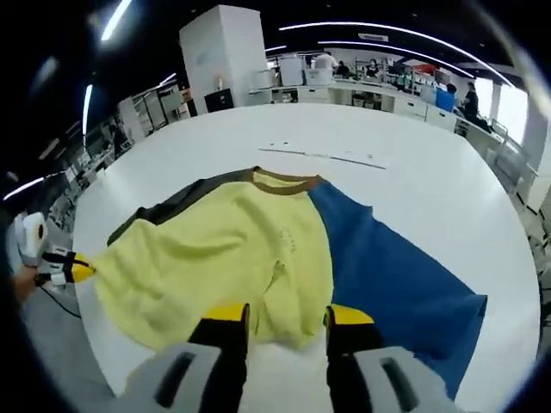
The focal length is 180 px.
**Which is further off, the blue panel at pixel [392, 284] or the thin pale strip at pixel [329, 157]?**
The thin pale strip

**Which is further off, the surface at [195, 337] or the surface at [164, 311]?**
The surface at [164, 311]

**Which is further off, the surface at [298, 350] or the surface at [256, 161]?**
The surface at [256, 161]

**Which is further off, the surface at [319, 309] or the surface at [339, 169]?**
The surface at [339, 169]

